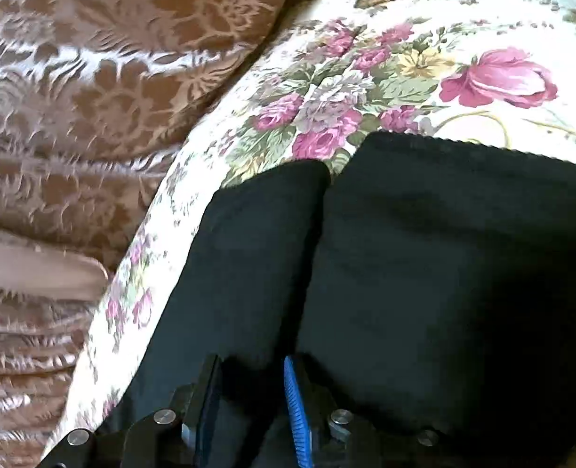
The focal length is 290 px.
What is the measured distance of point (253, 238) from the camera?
0.520ft

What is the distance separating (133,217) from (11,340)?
399mm

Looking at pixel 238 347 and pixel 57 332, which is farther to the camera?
pixel 57 332

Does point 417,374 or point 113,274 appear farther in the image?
point 113,274

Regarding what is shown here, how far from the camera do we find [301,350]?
4.61 inches

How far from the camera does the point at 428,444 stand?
0.057 metres

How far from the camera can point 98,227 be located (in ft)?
1.459

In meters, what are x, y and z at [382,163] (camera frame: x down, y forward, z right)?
(-0.035, 0.133, 0.046)

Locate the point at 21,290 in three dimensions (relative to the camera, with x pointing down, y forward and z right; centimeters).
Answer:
(7.7, 34.5, -47.0)

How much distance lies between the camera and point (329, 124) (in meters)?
0.200

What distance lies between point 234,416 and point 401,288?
8.9 centimetres

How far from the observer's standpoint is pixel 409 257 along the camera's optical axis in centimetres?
10.2

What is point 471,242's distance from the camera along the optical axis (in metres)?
0.088

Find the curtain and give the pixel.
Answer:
[23, 120]

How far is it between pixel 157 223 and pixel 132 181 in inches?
5.94

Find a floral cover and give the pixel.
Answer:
[423,50]

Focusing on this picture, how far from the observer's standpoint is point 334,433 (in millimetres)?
65

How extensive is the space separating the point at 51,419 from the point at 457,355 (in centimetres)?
91.5

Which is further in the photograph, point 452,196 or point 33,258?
point 33,258
